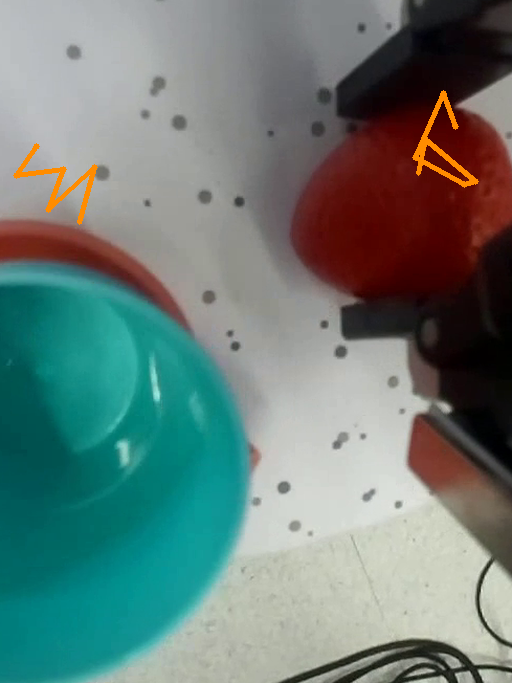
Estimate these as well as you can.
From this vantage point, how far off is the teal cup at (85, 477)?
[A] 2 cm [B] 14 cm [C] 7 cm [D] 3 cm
[B] 14 cm
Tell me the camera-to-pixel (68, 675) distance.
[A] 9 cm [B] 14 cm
[A] 9 cm
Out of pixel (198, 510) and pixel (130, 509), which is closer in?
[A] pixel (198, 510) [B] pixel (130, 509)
[A] pixel (198, 510)
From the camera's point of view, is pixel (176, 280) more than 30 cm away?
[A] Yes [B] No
[B] No
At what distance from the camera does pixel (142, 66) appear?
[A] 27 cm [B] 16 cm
[B] 16 cm
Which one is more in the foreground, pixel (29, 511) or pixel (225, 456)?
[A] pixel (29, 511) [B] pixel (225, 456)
[B] pixel (225, 456)
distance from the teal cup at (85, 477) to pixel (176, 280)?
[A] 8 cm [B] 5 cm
[B] 5 cm
